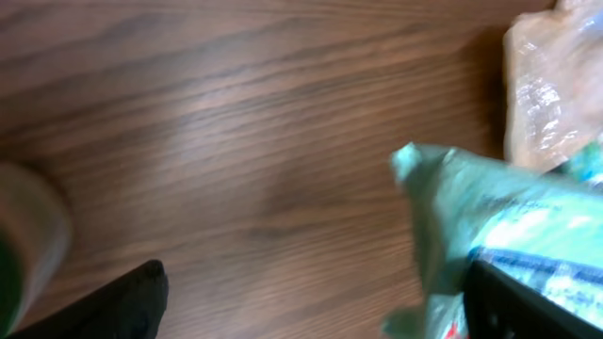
Prompt: Can you see whether point [448, 207] or point [366, 83] is farther from the camera?
(A) point [448, 207] (B) point [366, 83]
Response: B

Prompt: Depth ordering question: point [353, 95] in front of point [23, 139] relative to the camera?
(A) No (B) Yes
Response: A

Prompt: If you measured from the camera, would point [265, 72] or point [448, 247] be closer?
(A) point [265, 72] (B) point [448, 247]
Response: B

Prompt: Give the depth of point [367, 28] relative to the camera.
(A) 20.7 centimeters (B) 14.3 centimeters
Response: A

